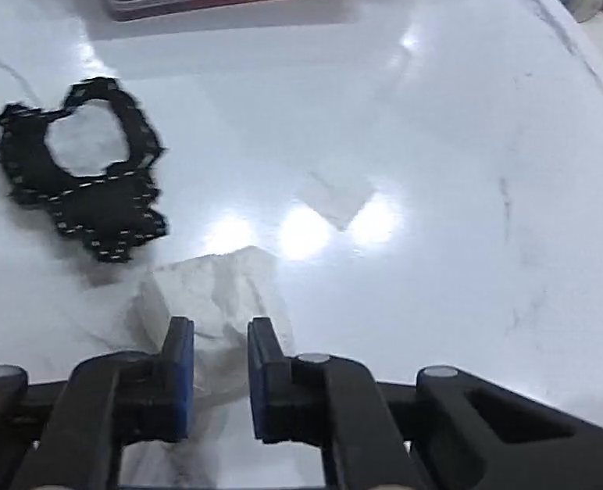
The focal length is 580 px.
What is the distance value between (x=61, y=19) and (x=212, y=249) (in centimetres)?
12.1

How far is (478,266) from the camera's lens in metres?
0.244

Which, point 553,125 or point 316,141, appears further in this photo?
point 553,125

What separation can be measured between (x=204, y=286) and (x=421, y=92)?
0.163 m

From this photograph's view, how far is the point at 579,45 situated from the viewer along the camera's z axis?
32.1 cm

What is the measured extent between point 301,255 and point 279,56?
0.300ft

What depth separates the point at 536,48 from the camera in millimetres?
305

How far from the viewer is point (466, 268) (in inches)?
9.51

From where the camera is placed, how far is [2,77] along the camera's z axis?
0.206 meters

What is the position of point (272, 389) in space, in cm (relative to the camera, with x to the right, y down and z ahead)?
(-0.5, 2.6, 10.4)

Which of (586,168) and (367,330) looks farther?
(586,168)

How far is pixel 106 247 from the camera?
187 millimetres

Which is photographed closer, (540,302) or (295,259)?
(295,259)

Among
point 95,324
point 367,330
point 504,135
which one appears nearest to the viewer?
point 95,324

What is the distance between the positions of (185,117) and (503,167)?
15.0cm

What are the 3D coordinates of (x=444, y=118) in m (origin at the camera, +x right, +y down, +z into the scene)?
(0.068, -0.058, 0.264)

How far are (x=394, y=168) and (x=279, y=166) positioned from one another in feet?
0.169

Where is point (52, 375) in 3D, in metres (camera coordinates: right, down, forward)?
(-0.082, 0.045, 0.179)

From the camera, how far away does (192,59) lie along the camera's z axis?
234 mm

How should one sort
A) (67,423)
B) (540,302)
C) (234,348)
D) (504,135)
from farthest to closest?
(504,135)
(540,302)
(234,348)
(67,423)

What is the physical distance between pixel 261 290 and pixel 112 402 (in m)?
0.073

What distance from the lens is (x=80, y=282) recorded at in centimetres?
19.2

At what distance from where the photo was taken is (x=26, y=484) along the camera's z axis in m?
0.061
